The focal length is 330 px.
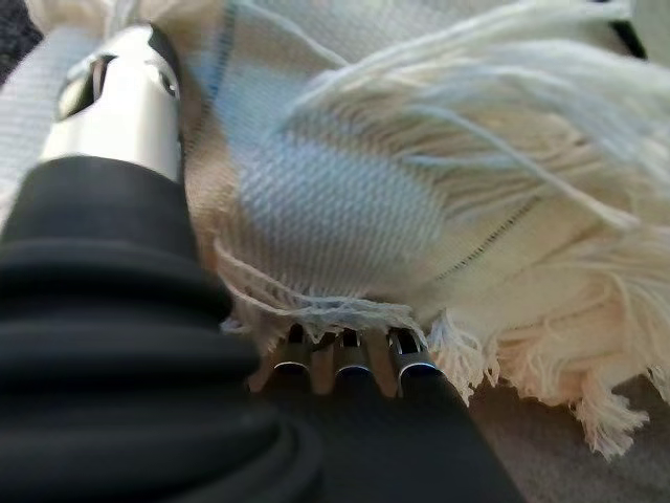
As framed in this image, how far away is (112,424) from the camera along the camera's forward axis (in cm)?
3.9

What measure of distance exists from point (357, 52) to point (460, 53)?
0.022 meters

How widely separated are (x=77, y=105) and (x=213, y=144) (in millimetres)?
32

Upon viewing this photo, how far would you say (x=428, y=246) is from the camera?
93mm

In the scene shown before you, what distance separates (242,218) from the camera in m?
0.084

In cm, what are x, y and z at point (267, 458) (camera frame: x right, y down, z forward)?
(-0.7, 3.6, 5.1)

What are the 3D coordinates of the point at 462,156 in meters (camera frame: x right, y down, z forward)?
(0.036, -0.018, 0.077)

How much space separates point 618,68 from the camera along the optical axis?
0.065 m

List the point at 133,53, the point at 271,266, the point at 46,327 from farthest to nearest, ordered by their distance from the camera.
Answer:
1. the point at 271,266
2. the point at 133,53
3. the point at 46,327

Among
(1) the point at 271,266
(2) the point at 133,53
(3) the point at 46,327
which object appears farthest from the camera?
(1) the point at 271,266

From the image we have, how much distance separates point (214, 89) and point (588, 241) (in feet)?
0.356

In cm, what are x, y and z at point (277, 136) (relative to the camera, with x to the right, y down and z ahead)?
(-0.8, -2.3, 7.8)

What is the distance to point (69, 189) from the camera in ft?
0.151

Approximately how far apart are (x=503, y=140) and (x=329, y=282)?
5.8cm

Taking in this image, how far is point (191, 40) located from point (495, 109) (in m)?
0.070

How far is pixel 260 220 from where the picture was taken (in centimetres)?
8.4

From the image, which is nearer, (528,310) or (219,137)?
(219,137)

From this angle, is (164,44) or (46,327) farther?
(164,44)

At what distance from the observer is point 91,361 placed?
0.039 metres

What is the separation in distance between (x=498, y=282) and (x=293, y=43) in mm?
94

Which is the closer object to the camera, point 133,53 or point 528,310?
point 133,53

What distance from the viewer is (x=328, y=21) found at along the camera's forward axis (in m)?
0.073

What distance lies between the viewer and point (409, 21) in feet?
0.237
